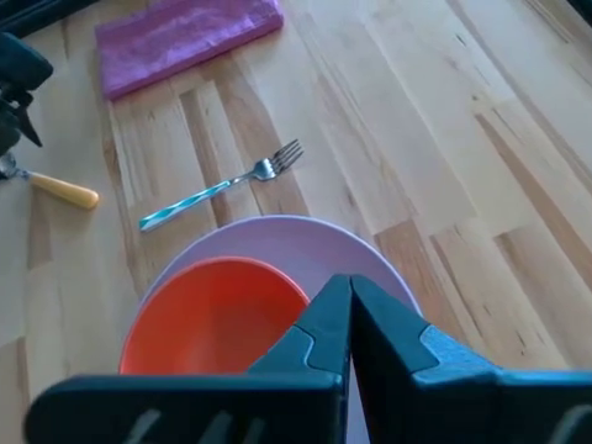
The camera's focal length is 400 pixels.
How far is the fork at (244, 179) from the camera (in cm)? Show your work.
Actual size: about 18.3 cm
Edge pixels: (144, 231), (302, 150)
Size in the image = sqrt((302 - 144)^2 + (231 - 150)^2) = 178 px
Depth = focal length * actual size / size in the image = 400 * 18.3 / 178 = 41.1 cm
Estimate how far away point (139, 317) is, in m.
0.287
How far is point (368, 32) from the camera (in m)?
0.445
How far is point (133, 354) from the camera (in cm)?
28.4
